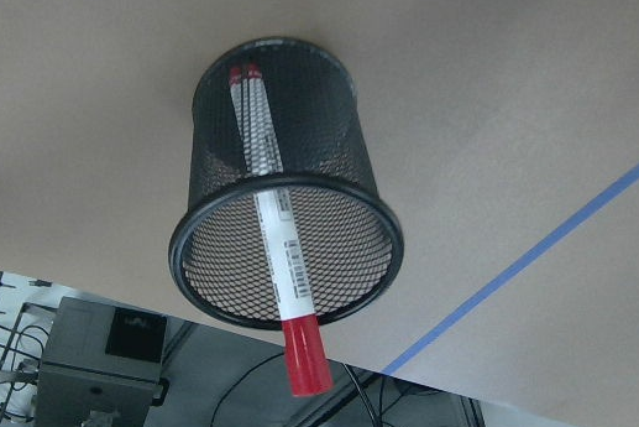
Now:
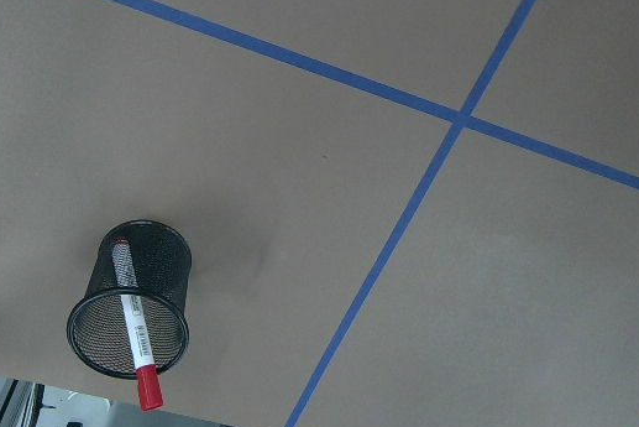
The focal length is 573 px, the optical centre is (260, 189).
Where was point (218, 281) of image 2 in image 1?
[380, 166]
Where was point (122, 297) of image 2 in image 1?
[286, 191]
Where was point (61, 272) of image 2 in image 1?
[120, 121]
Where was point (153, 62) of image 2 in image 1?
out of view
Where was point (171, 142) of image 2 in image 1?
out of view
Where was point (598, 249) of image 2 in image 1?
out of view
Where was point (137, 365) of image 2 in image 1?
[287, 313]
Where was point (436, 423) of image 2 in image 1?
[586, 375]
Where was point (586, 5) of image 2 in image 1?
out of view
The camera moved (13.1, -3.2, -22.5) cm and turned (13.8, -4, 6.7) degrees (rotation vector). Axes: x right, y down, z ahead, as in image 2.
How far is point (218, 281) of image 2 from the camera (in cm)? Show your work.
Match in image 1: (380, 166)
Lens distortion: small
With the camera's turn undone = (380, 166) rotated by (-13.8, 4, -6.7) degrees = (430, 289)
Shift in x = 430 − 218 = 212 px
Pixels from centre = 430 − 260 = 170 px
Depth = (focal length × move right − pixels from centre × move ahead) ÷ shift = (573 × 13.1 − 170 × (-22.5)) ÷ 212 = (7506.3 − (-3825)) ÷ 212 = 11331.3 ÷ 212 = 53.4 cm
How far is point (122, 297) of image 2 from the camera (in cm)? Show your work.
Match in image 1: (286, 191)
Lens distortion: small
With the camera's turn undone = (286, 191) rotated by (-13.8, 4, -6.7) degrees = (336, 326)
Shift in x = 336 − 122 = 214 px
Pixels from centre = 336 − 260 = 76 px
Depth = (focal length × move right − pixels from centre × move ahead) ÷ shift = (573 × 13.1 − 76 × (-22.5)) ÷ 214 = (7506.3 − (-1710)) ÷ 214 = 9216.3 ÷ 214 = 43.1 cm
